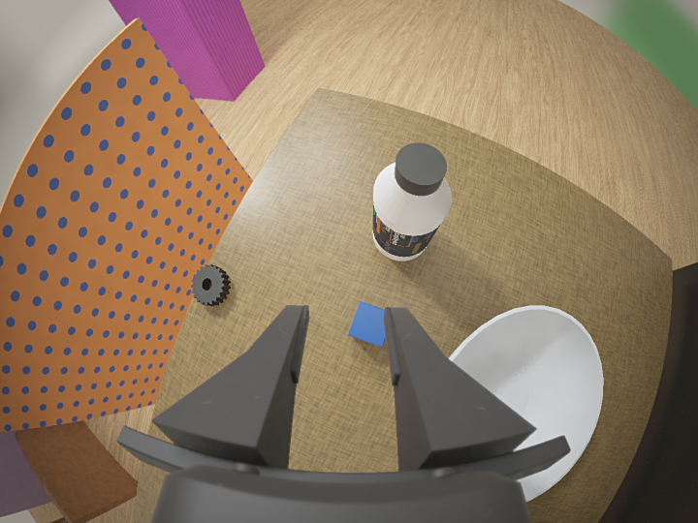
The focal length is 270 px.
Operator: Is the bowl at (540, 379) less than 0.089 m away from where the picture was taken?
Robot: no
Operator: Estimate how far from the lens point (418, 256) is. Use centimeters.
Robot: about 25.2 cm
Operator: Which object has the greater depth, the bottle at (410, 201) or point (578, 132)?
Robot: point (578, 132)
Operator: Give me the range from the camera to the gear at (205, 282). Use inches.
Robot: about 9.9 in
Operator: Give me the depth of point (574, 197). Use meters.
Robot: about 0.254 m
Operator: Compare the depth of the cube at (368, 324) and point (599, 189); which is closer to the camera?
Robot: the cube at (368, 324)
